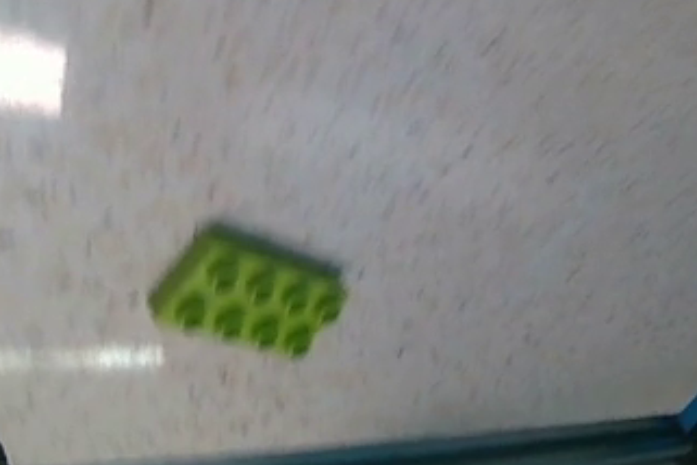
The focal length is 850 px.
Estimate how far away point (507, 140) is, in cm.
29.3
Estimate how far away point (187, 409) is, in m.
0.30
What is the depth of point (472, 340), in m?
0.37
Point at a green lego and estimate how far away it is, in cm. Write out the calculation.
Pixel: (248, 292)
Endpoints: (234, 342), (265, 236)
Size in pixels = sqrt((265 - 234)^2 + (342 - 236)^2) = 110 px
Physical size ≈ 3.5 cm
Depth = focal length * physical size / size in pixels = 850 * 3.5 / 110 = 27.0 cm
